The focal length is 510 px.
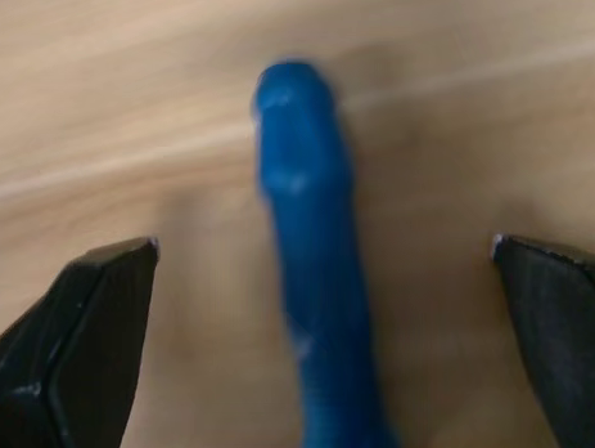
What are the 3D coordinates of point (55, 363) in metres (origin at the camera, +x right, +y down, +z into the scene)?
(-0.030, 0.017, 0.062)

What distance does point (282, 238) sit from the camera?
0.104 meters

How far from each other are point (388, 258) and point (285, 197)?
0.085 ft

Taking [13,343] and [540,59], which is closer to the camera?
[13,343]

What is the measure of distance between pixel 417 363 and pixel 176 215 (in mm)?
64

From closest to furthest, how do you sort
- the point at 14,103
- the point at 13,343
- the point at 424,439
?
1. the point at 13,343
2. the point at 424,439
3. the point at 14,103

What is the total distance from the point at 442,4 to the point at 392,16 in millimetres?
13

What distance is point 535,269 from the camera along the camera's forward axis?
0.284 feet

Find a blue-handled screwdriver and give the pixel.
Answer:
(312, 313)

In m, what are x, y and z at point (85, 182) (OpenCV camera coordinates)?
(-0.054, -0.011, 0.128)

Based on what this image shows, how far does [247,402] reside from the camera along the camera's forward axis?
103 mm

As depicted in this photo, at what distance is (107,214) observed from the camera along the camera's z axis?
124 millimetres

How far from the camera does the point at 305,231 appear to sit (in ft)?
0.333

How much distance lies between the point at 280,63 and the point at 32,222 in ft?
0.244

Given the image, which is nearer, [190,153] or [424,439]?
[424,439]

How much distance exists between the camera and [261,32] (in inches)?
5.24

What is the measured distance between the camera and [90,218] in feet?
0.409

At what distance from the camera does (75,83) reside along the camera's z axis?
0.450 feet
